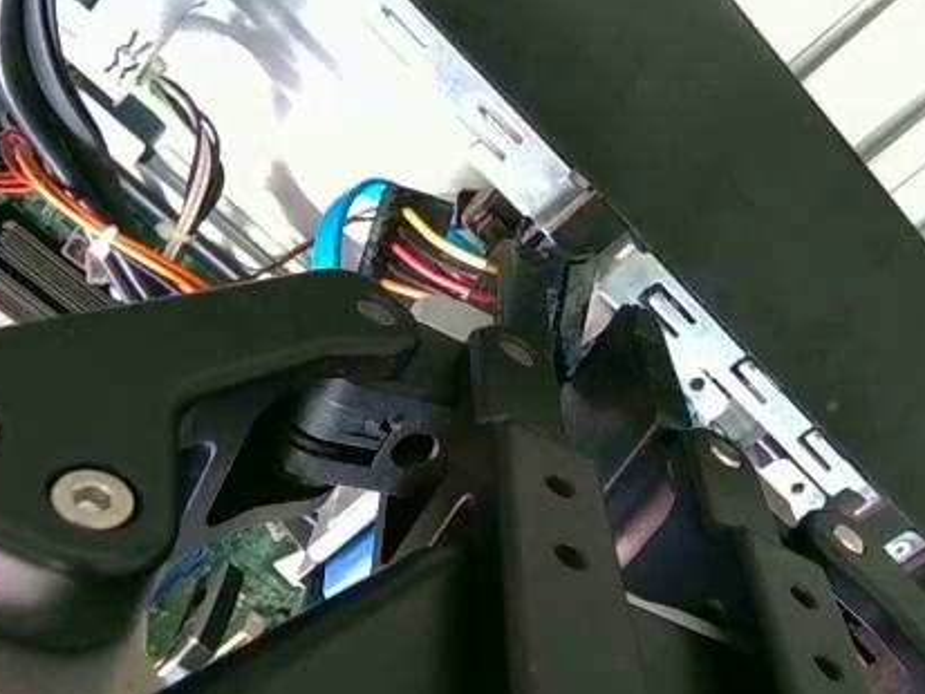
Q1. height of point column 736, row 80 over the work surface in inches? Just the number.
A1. 6.9

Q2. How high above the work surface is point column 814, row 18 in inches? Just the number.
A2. 0.0

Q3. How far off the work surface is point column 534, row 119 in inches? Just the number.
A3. 6.9

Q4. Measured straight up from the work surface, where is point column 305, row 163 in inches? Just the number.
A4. 0.0

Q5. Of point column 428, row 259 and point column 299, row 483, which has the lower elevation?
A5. point column 428, row 259

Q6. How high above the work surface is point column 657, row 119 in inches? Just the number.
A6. 6.9

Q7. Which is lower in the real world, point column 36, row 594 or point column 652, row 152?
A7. point column 652, row 152

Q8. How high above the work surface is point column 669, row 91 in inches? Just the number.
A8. 6.9

